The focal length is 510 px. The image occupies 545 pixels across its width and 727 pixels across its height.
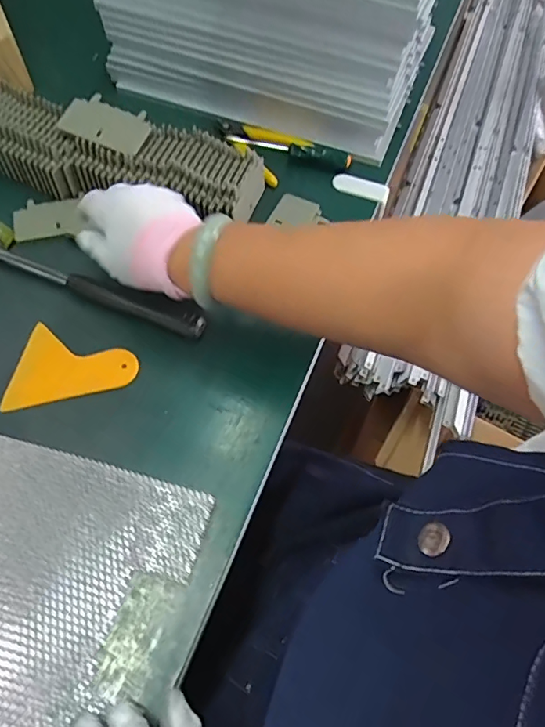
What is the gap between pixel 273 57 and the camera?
0.537 m

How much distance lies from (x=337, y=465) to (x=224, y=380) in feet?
0.503

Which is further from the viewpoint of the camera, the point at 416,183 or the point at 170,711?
the point at 416,183

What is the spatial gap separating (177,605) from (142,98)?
0.568 m

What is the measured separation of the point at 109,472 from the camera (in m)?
0.382

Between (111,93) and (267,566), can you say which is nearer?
(267,566)

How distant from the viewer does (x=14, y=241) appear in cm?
49.8

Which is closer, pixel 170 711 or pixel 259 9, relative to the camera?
pixel 170 711

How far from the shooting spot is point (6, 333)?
17.84 inches

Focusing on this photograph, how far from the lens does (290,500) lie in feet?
1.594

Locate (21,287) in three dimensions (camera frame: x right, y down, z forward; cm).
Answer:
(-23.6, -7.1, 47.6)

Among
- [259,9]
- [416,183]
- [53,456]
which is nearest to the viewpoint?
[53,456]

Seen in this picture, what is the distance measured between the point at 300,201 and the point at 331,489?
0.298 meters

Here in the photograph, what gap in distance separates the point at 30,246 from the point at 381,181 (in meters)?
0.376

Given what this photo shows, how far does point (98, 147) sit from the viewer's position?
0.493 meters

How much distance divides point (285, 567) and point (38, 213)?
425mm

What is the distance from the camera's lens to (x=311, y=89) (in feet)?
1.792

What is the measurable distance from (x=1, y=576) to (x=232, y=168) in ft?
1.311

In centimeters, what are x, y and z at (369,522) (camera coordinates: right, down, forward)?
(8.5, 13.9, 44.2)

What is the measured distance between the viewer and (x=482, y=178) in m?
0.794

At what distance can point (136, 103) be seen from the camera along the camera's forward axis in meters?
0.629

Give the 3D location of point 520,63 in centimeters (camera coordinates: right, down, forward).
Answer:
(45.2, -54.8, 92.1)

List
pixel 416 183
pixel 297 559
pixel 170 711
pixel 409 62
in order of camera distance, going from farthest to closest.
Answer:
pixel 416 183
pixel 409 62
pixel 297 559
pixel 170 711
